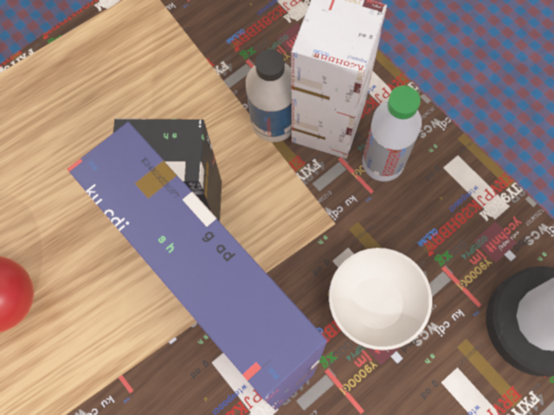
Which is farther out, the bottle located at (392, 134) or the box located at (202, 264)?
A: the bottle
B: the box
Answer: A
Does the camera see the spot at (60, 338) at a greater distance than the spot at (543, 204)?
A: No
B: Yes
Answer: A
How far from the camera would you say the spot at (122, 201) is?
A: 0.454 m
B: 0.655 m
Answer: A
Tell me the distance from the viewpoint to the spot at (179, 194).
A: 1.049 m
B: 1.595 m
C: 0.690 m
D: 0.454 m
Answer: D
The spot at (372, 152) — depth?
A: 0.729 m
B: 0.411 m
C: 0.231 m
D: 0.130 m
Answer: A
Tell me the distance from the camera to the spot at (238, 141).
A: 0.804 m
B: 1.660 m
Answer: A
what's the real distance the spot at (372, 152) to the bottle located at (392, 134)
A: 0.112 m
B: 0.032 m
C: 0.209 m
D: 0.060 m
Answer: D
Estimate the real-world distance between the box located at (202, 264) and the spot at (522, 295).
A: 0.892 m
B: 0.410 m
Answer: B
